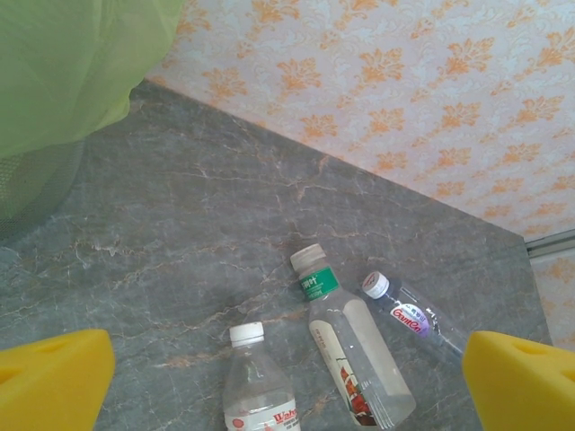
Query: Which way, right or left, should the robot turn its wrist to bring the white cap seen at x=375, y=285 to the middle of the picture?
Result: right
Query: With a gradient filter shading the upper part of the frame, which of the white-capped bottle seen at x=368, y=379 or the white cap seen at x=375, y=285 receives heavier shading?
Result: the white cap
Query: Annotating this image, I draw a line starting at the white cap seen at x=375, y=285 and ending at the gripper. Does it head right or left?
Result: left
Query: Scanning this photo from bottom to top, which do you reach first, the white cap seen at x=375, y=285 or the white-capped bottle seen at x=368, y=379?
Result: the white-capped bottle
